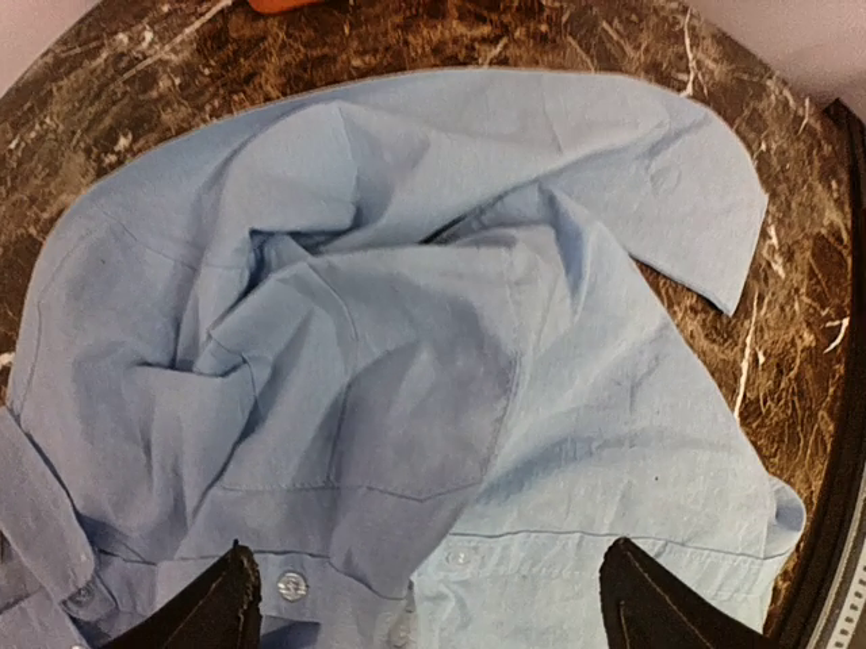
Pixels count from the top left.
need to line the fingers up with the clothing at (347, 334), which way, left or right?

That's left.

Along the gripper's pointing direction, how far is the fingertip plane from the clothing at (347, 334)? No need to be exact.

Looks like 10 centimeters.

